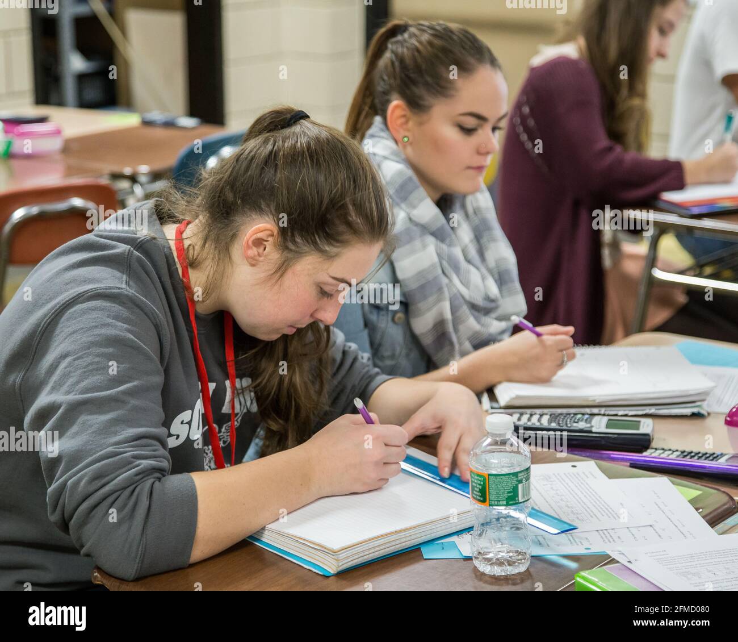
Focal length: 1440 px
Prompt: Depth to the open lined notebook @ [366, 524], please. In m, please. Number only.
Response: 1.35

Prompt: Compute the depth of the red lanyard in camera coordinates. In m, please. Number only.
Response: 1.48

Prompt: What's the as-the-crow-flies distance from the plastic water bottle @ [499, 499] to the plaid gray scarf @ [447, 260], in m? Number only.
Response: 0.66

